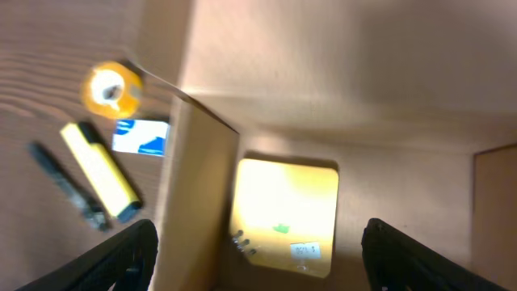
object width the yellow highlighter: 29 mm
distance from camera to the black pen: 256 mm
Euclidean the black pen @ (79, 197)–the yellow highlighter @ (119, 198): 52 mm
the yellow highlighter observed depth: 238 mm
